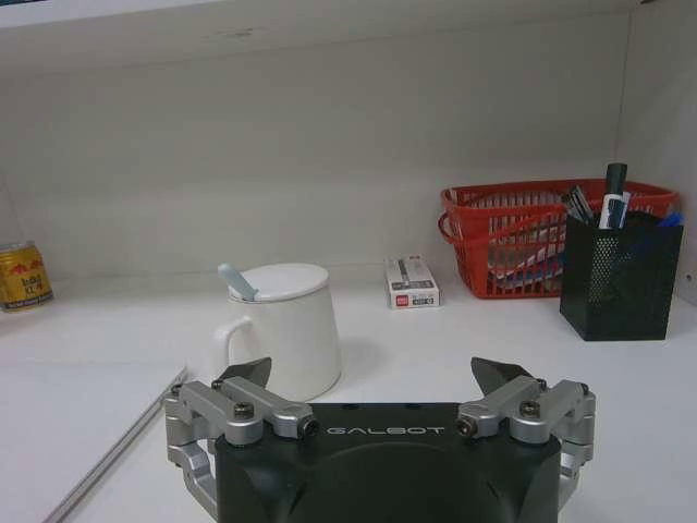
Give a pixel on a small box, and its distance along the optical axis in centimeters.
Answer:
(412, 284), 52.7 centimeters

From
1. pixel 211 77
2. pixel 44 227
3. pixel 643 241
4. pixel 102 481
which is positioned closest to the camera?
pixel 102 481

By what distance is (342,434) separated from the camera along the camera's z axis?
12.3 cm

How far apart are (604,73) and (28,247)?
0.838 meters

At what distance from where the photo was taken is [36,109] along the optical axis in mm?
664

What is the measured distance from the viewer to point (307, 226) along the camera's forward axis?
0.680 metres

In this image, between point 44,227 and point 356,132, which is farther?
point 44,227

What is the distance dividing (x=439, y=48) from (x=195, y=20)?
321 millimetres

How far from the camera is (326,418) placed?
0.438ft

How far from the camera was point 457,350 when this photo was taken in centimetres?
41.2

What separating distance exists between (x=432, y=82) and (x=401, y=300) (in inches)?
12.33

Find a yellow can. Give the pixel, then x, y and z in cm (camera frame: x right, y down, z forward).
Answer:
(23, 275), at (-46.3, 1.1, 59.9)

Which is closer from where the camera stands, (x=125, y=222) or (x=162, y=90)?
(x=162, y=90)

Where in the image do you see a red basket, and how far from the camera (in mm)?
(523, 234), 473 mm

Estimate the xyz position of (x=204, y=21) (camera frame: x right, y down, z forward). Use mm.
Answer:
(-149, -250, 431)

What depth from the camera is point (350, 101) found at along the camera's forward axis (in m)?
0.614

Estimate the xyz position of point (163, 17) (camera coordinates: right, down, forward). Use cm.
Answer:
(-18.1, -24.1, 40.9)

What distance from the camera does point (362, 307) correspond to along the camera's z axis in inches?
20.72

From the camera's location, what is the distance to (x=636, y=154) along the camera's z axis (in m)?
0.553

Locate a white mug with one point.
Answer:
(282, 326)

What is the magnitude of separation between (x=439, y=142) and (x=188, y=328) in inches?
16.71

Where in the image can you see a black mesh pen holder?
(619, 272)
